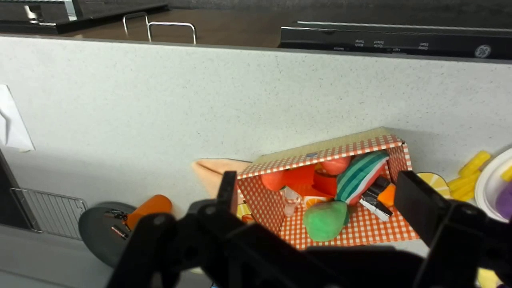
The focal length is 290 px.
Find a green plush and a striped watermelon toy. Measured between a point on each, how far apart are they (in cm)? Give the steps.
Green plush: pixel (325, 221), depth ≈ 48.5 cm
Striped watermelon toy: pixel (360, 175), depth ≈ 47.7 cm
Gap in the image plane ≈ 9.4 cm
Depth gap = 48.5 − 47.7 = 0.8 cm
Distance = √(gap in the image plane² + depth gap²) = √(9.4² + 0.8²) = 9.4 cm
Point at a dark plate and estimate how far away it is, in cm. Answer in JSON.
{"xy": [103, 234], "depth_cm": 80.0}
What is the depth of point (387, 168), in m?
0.511
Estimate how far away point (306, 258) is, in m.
0.082
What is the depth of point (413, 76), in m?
0.439
